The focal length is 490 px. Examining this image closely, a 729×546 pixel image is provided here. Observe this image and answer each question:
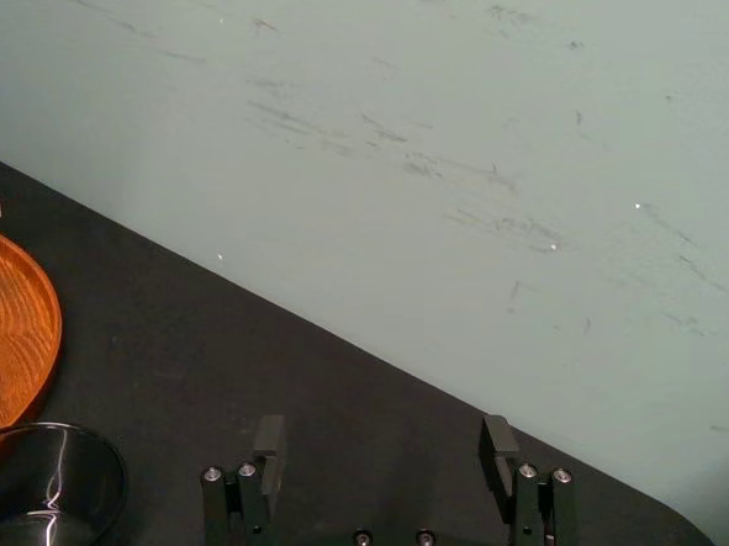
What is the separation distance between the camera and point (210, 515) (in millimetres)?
140

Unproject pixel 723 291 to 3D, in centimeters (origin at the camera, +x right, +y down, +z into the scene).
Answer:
(25.9, 1.3, 34.6)

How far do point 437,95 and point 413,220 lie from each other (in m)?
0.10

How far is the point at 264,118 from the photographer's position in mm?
411

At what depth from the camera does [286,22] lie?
38.0cm

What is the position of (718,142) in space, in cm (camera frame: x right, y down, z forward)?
(23.3, -8.6, 31.8)

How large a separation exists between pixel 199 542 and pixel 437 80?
13.07 inches

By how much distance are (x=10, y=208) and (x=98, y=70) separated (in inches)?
5.81

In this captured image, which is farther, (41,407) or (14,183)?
(14,183)

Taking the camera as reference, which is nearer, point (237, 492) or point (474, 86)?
point (237, 492)

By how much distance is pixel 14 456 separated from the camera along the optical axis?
0.649 feet

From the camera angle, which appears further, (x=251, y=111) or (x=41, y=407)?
(x=251, y=111)

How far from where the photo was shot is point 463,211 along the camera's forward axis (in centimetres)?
38.5

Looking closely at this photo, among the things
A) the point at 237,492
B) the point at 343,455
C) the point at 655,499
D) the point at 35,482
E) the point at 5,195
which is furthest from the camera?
the point at 5,195

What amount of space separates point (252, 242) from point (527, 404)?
0.29 metres

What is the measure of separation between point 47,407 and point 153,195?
0.25 m

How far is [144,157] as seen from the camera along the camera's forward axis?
1.505 ft

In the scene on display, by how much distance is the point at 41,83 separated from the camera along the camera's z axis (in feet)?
1.53

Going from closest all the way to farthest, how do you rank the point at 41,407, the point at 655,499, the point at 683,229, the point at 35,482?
the point at 35,482 < the point at 41,407 < the point at 683,229 < the point at 655,499

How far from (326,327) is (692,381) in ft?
1.00

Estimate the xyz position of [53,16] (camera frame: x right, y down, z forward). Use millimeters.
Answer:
(-280, -231, 441)

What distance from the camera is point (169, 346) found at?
1.150 ft

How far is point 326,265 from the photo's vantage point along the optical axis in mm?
437
